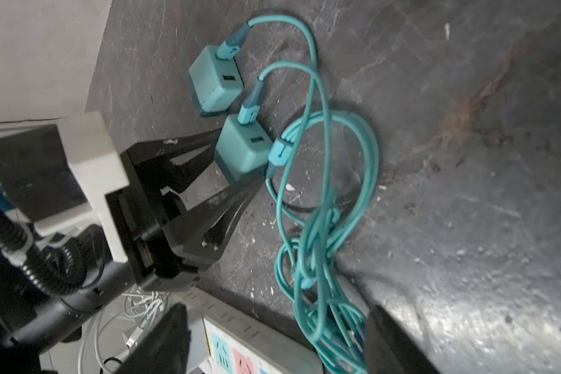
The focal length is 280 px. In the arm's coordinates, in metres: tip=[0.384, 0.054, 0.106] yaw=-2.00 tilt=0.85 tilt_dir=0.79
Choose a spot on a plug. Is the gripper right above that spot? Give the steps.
Plug: pixel (243, 150)
Spot straight below the gripper: (396, 227)
Gap right in the image ≈ -0.103 m
Gap up in the image ≈ 0.031 m
Image right, in the arm's axes = (cos(yaw), sin(yaw)) = (cos(-2.00), sin(-2.00)) = (-0.416, -0.909)
Image up, in the arm's axes = (-sin(yaw), cos(yaw)) = (0.909, -0.416)
Move = gap right * image right + gap up * image up = -0.103 * (-0.416, -0.909) + 0.031 * (0.909, -0.416) = (0.071, 0.081) m
Goal = tip + move = (0.384, 0.054) + (0.071, 0.081) = (0.455, 0.135) m
Length of the move = sqrt(0.071^2 + 0.081^2) = 0.108 m
Lined up (within 0.02 m)? 0.108 >= 0.02, so no
